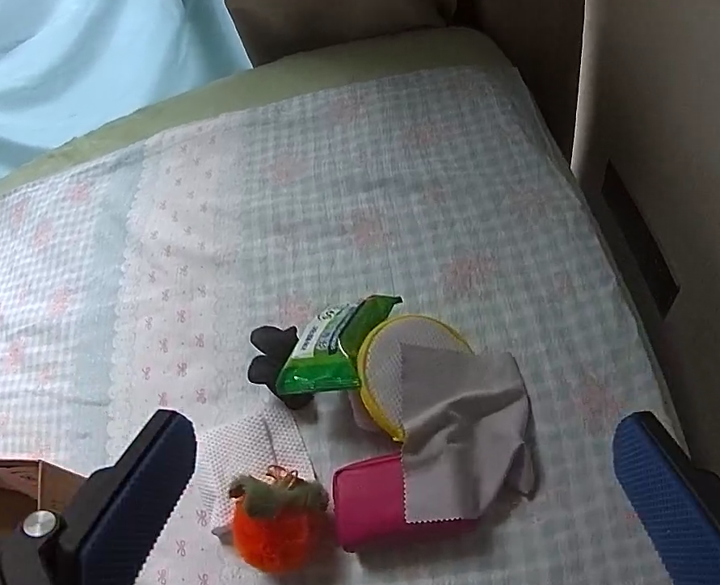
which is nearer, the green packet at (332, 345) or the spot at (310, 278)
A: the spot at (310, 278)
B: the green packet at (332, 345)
B
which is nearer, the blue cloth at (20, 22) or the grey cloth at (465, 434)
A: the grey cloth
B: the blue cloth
A
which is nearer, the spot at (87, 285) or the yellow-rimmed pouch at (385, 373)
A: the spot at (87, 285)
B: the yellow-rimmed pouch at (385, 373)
B
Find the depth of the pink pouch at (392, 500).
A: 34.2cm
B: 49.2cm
A
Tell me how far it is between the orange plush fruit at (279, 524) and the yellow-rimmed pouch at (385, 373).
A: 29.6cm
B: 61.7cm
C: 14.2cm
C
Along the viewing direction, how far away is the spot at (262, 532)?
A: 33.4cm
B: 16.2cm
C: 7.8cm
A
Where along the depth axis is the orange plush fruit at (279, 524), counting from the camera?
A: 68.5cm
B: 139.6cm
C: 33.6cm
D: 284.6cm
C
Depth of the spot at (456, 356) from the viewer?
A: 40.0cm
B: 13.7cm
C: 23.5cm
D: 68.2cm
A
